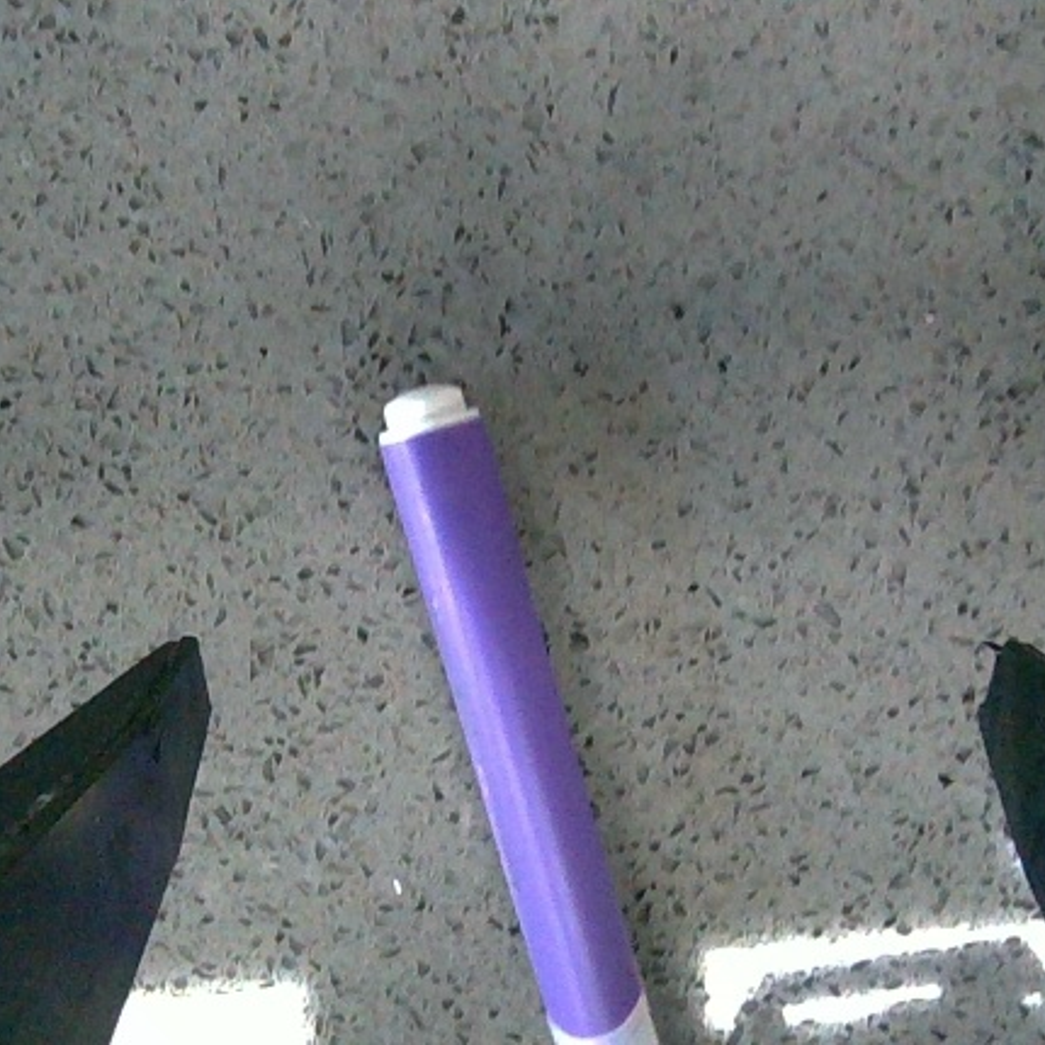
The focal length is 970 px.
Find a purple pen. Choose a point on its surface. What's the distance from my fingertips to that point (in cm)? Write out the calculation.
Where the fingertips would meet: pixel (584, 681), depth ≈ 10.2 cm
Purple pen: pixel (438, 450), depth ≈ 13.6 cm
Ahead = object depth - fingertip depth = 13.6 - 10.2 = 3.4 cm
Right of the fingertips ≈ -1.7 cm
Down from the fingertips ≈ -2.5 cm
Distance = √(ahead² + right² + down²) = √(3.4² + (-1.7)² + (-2.5)²) = 4.5 cm
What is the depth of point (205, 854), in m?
0.152
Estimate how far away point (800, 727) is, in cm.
15.1
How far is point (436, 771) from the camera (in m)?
0.151
